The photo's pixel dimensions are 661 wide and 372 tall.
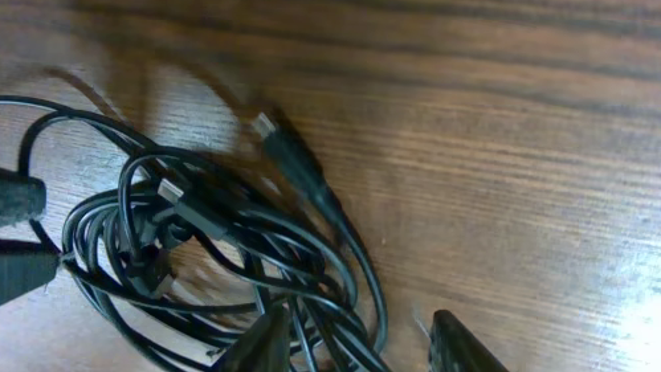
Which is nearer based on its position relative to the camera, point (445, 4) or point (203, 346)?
point (445, 4)

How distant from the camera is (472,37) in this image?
0.11 metres

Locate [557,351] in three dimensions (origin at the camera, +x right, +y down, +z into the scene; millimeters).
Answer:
(73, 54, 135)

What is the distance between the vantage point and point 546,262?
124mm

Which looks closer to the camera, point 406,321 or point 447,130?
point 447,130

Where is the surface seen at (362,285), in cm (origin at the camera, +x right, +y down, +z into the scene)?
(1.2, 3.5, 15.4)

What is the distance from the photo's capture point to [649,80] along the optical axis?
0.315 feet

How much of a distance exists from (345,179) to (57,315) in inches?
7.73

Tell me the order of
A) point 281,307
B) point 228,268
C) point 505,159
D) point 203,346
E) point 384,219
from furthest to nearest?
point 203,346
point 228,268
point 384,219
point 505,159
point 281,307

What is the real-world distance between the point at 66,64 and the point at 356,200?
12.2 cm

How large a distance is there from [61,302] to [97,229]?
0.298ft

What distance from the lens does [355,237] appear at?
146 millimetres

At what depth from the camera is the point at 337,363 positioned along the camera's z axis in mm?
155

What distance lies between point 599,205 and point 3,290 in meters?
0.18

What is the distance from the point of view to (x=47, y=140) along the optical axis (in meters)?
0.19

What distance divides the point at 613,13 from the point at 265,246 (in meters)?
0.12

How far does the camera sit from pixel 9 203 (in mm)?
156

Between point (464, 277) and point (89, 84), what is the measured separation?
0.15 m

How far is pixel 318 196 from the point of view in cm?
14.3

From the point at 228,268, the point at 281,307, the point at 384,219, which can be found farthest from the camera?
the point at 228,268

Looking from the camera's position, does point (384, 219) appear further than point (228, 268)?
No

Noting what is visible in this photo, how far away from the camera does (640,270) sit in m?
0.11

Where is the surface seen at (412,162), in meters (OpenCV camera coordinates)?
(0.025, -0.007, 0.128)
